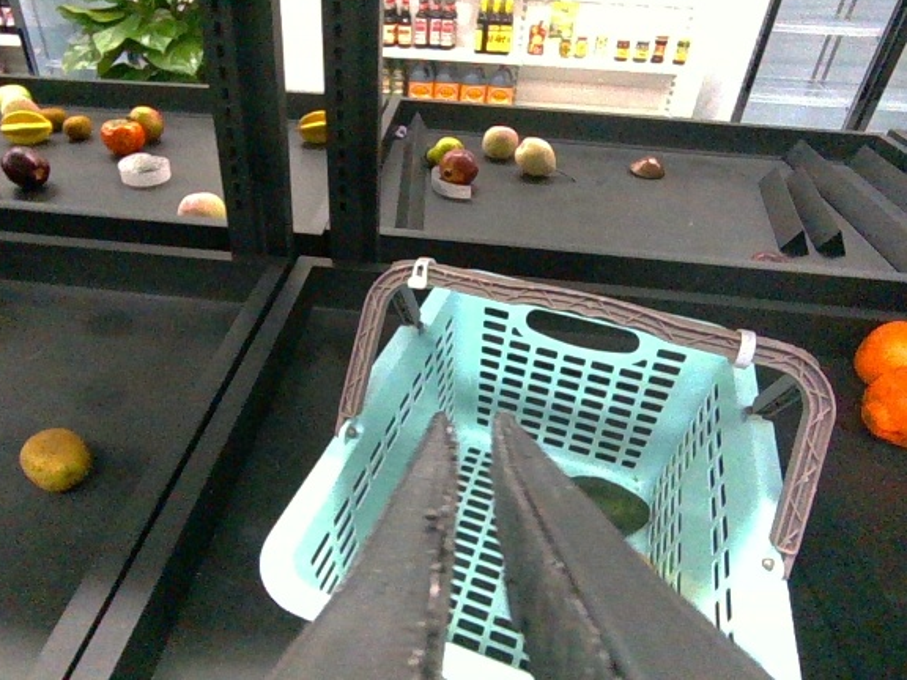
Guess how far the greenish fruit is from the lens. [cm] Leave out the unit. 62.7
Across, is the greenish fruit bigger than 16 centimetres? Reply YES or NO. NO
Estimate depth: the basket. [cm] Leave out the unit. 64.9
